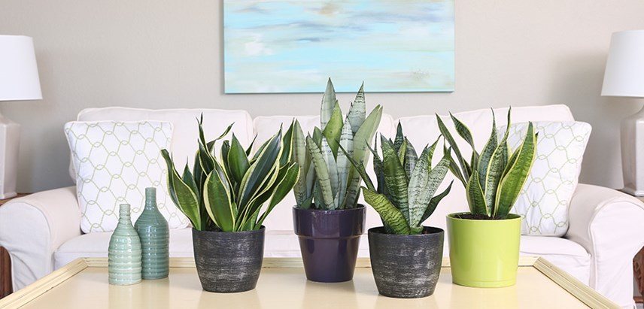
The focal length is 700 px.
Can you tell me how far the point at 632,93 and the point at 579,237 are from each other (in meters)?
0.83

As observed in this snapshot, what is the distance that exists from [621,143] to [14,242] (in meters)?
2.49

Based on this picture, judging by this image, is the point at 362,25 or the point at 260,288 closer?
the point at 260,288

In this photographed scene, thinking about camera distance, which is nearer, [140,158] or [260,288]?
[260,288]

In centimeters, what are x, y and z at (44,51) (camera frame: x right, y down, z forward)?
(-136, -50, 340)

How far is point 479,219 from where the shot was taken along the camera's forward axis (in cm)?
134

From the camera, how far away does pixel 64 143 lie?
3.46 meters

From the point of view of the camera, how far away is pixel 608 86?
2990 millimetres

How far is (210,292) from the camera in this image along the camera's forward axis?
1306 millimetres

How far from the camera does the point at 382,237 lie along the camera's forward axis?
1.22 m

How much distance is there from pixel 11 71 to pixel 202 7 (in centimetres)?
93

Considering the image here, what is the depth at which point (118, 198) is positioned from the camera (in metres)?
2.66

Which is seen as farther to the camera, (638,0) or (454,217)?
(638,0)

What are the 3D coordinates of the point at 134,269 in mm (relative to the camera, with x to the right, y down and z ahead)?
(-372, 228, 1378)

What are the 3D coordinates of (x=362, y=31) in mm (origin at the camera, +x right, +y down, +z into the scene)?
(193, -588, 3336)

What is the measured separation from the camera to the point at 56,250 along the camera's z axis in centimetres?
239

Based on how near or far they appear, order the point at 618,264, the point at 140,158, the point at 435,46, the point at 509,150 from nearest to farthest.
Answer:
1. the point at 509,150
2. the point at 618,264
3. the point at 140,158
4. the point at 435,46

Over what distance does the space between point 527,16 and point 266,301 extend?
8.36ft

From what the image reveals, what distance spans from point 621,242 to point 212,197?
5.25 ft

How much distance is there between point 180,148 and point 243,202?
5.47ft

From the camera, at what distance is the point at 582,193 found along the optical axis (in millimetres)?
2549

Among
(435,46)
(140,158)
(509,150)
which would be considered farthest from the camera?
(435,46)

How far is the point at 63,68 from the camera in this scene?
134 inches
